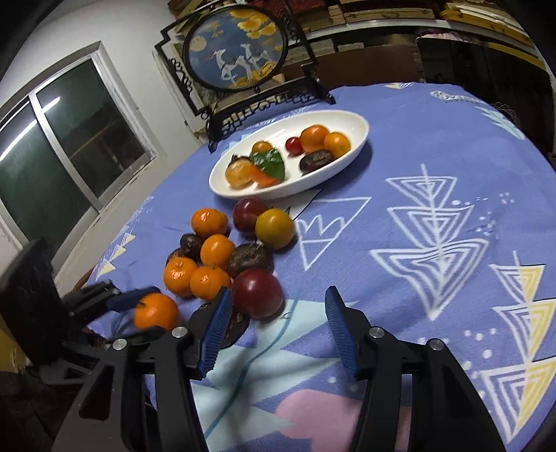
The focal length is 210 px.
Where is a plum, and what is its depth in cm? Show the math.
Pixel: (257, 293)
Opposite edges: (258, 268), (258, 321)
Apparent size = 321 − 268 = 53 px
Physical size ≈ 4.0 cm
Depth = focal length × physical size ÷ apparent size = 210 × 4.0 ÷ 53 = 15.8 cm
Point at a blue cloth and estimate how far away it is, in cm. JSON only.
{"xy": [434, 223], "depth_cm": 15.3}
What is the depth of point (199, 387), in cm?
11.6
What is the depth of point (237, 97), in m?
1.319
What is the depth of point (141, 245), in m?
0.336
